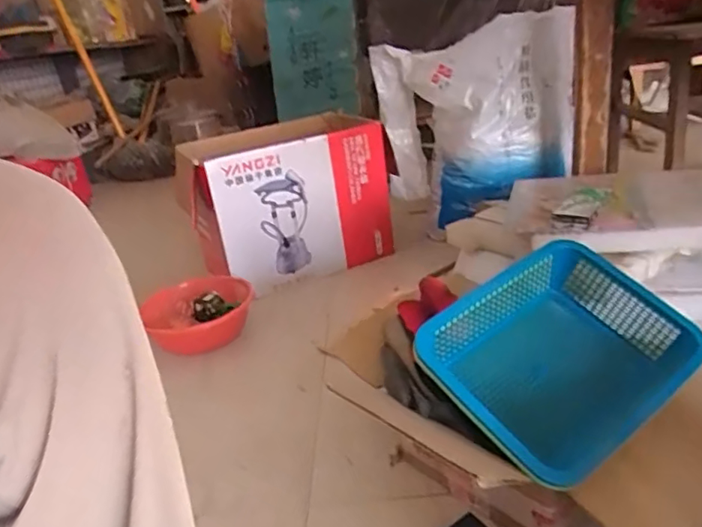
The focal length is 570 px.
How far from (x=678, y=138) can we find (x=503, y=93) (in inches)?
21.32

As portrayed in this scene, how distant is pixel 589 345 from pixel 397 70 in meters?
0.84

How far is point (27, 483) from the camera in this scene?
0.27m

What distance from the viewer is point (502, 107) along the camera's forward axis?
1.24m

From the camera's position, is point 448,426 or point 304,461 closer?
point 448,426

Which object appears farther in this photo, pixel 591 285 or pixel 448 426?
pixel 591 285

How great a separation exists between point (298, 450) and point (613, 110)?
4.143 feet

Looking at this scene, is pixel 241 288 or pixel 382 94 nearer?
pixel 241 288

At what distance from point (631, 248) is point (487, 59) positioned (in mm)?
538

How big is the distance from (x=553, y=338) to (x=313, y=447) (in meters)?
0.36

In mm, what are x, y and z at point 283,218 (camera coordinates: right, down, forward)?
(-152, -101, 1274)

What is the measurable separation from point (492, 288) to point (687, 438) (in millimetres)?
259

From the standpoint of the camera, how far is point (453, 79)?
1.26 metres

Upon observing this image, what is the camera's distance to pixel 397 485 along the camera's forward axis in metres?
0.71

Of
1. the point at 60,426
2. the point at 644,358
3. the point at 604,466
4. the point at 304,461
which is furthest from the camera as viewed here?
the point at 304,461

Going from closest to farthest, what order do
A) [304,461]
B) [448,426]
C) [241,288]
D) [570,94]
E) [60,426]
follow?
[60,426]
[448,426]
[304,461]
[241,288]
[570,94]

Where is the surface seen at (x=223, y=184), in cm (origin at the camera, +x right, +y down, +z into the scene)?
(-27.1, -16.8, 120.9)

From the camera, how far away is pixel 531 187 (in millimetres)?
1126

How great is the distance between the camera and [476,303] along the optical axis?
68.3cm

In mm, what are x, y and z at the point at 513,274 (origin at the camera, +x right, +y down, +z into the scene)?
(203, 14, 714)

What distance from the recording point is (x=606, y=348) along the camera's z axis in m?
0.72

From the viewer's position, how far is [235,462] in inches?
31.45

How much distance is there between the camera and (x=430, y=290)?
0.72 m
